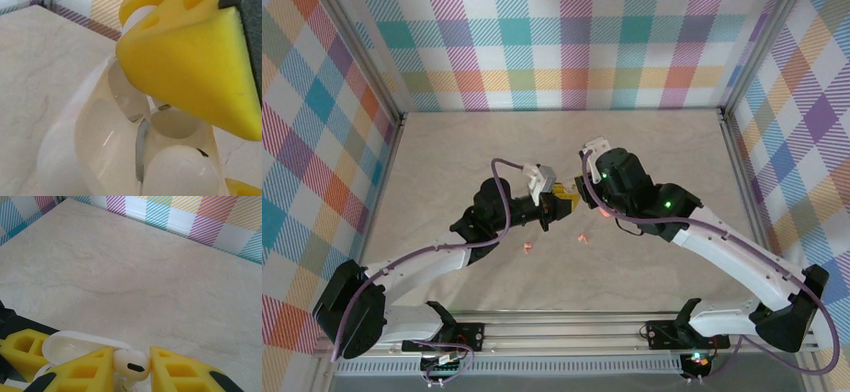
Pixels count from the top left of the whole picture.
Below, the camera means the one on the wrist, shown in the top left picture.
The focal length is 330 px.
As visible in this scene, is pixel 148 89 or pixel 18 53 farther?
pixel 18 53

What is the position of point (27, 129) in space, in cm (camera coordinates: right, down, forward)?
(-13.7, 4.2, 46.6)

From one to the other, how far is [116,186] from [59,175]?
0.01 m

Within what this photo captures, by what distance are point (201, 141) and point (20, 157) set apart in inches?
14.97

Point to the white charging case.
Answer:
(89,158)

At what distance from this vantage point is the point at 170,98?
0.262ft

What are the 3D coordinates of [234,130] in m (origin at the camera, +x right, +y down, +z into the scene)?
(0.023, 0.007, 0.072)

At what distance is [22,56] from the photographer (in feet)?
1.98

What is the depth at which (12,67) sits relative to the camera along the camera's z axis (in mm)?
573

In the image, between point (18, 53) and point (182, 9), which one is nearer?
point (182, 9)

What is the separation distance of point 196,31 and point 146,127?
1.45 inches

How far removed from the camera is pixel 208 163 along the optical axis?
0.202 ft

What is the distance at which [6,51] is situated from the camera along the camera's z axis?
605 millimetres

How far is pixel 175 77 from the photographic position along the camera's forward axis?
0.07 metres

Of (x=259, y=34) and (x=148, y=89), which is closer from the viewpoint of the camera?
(x=259, y=34)

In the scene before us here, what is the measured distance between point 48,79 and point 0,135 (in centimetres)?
14.3

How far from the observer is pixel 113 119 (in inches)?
3.00

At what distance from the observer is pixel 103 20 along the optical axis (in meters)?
0.80
